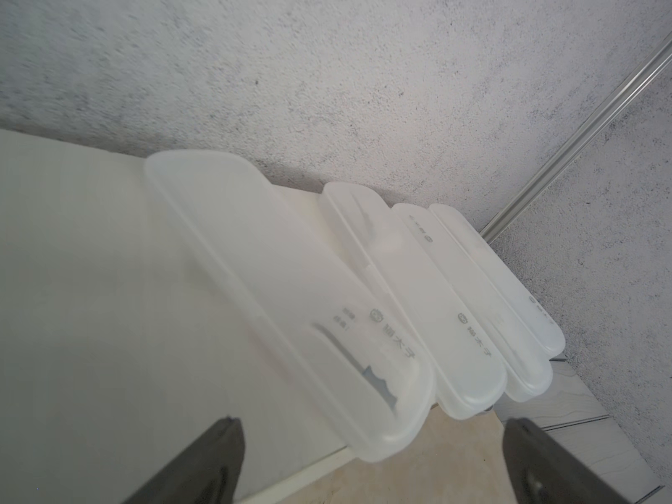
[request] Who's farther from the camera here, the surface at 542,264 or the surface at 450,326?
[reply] surface at 542,264
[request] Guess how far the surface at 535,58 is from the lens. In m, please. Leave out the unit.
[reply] 0.406
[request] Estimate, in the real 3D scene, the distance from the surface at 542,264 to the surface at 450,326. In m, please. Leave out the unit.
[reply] 0.602
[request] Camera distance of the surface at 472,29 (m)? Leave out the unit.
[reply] 0.343
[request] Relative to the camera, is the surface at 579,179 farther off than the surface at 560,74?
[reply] Yes
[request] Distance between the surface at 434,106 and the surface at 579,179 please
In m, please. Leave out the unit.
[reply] 0.447
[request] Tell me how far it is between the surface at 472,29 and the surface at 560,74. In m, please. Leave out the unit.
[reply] 0.230
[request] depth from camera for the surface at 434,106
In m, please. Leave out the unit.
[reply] 0.405
